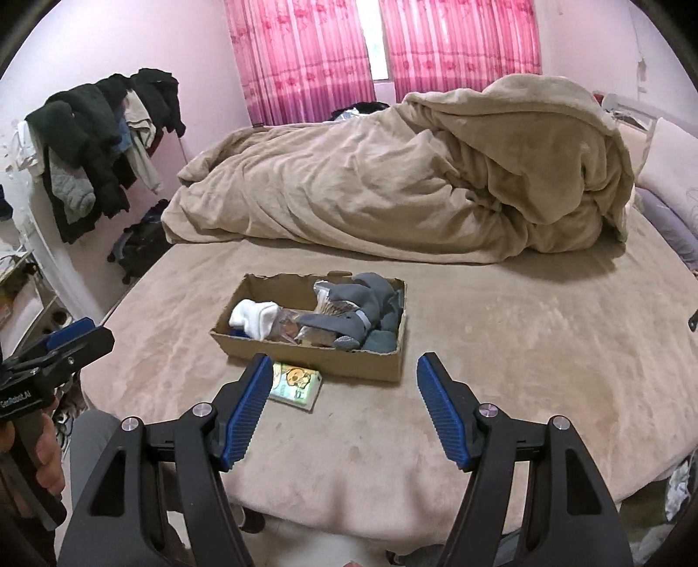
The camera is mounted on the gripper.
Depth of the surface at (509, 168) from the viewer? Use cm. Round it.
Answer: 35 cm.
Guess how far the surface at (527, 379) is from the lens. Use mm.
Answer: 277 mm.
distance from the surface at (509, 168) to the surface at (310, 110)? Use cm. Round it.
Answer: 261 cm.
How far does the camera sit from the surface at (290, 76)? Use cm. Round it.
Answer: 207 cm.
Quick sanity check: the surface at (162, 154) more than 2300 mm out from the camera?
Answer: Nope.
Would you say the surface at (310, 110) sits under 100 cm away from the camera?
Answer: Nope.
